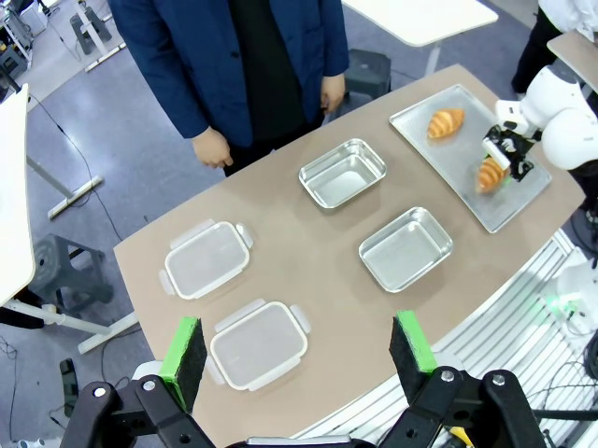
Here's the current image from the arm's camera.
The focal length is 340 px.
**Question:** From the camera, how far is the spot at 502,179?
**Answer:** approx. 0.76 m

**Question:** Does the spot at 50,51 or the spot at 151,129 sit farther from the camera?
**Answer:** the spot at 50,51

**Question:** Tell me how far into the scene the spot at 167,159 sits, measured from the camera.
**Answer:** approx. 1.99 m

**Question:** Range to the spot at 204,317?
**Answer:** approx. 0.70 m

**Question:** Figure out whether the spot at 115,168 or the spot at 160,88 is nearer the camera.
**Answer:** the spot at 160,88

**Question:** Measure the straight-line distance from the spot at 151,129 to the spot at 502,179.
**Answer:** approx. 2.12 m

